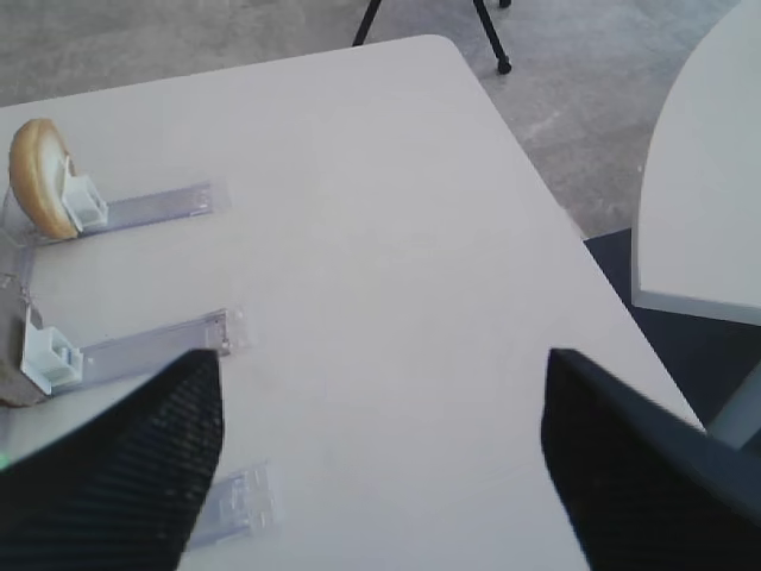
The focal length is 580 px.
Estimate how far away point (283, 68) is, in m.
0.648
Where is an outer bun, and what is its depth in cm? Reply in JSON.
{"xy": [38, 148], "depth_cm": 42.6}
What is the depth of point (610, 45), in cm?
204.3
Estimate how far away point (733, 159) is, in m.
0.614
